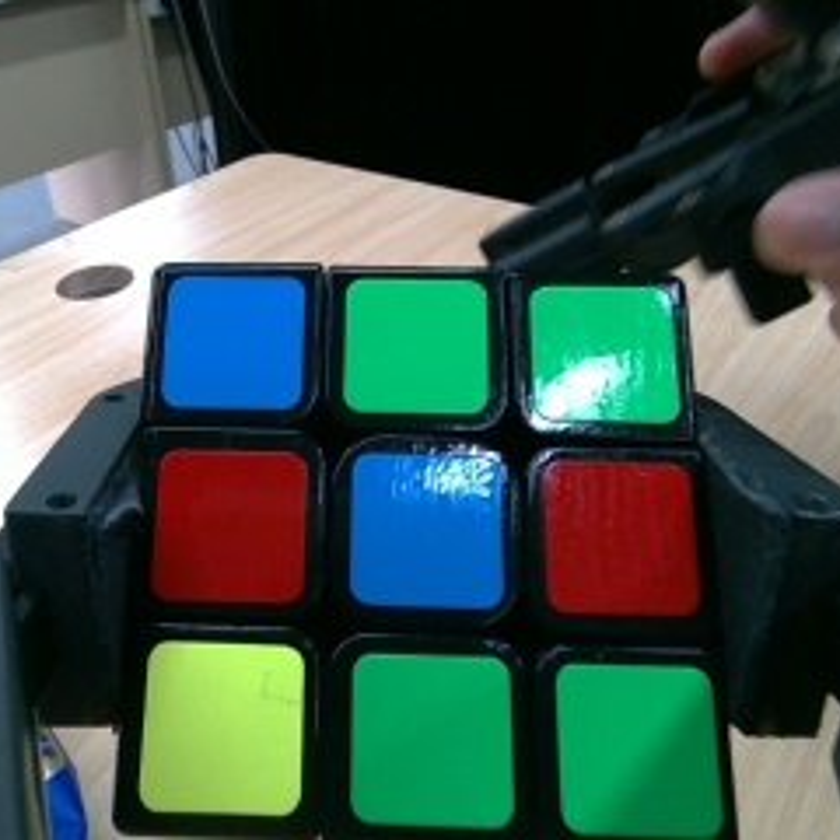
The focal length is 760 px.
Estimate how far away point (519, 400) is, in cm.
8.9
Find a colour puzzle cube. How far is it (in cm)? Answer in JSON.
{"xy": [425, 666], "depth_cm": 8.2}
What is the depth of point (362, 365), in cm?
8.9
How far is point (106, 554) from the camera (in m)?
0.07
